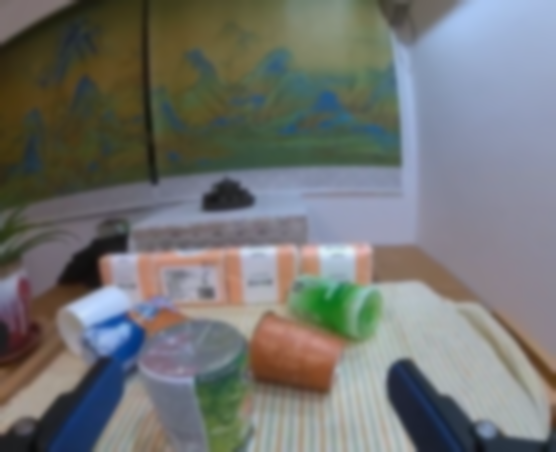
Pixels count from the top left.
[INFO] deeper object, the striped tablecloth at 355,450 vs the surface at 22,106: surface at 22,106
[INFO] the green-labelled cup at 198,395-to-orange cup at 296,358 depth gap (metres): 0.10
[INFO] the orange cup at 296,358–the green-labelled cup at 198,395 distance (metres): 0.12
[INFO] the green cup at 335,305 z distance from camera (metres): 0.37
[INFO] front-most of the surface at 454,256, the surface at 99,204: surface at 454,256
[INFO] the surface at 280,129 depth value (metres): 1.76
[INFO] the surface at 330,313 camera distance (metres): 0.38
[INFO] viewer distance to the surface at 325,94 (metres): 1.71
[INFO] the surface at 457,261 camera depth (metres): 1.31
